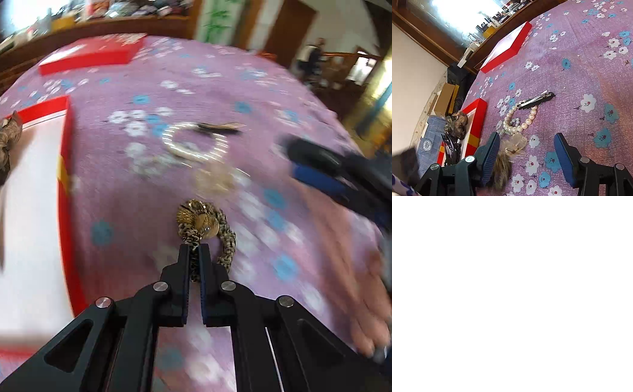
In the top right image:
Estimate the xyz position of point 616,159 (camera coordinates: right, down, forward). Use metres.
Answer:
(0.097, 0.058, 0.077)

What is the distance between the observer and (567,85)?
0.18 meters

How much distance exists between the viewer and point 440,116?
1200 mm

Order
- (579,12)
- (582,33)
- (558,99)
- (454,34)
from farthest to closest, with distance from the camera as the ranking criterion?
(454,34) → (579,12) → (582,33) → (558,99)

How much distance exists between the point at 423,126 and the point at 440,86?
0.63 m

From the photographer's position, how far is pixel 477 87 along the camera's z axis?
1.915ft

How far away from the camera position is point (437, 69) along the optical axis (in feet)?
5.40

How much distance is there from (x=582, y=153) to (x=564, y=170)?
50 mm

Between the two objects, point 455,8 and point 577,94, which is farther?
point 455,8

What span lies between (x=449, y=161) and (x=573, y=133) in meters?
0.33

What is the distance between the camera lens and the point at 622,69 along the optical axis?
0.380 feet

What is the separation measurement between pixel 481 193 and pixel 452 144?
0.573 ft

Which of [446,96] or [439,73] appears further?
[439,73]

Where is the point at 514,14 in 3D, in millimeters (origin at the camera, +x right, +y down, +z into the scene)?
(-2, -546, 695)

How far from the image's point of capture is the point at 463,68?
4.749 feet

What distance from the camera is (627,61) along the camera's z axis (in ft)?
0.37

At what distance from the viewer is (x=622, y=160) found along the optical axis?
0.234ft

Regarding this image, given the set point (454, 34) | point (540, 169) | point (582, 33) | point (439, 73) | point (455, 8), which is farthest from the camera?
point (439, 73)

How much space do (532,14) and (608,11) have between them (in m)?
0.58

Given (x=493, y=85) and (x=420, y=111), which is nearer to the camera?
(x=493, y=85)

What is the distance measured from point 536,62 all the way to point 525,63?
50 mm

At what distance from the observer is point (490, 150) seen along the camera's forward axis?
9.3 centimetres

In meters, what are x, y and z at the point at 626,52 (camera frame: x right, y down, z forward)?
(0.165, -0.070, 0.118)
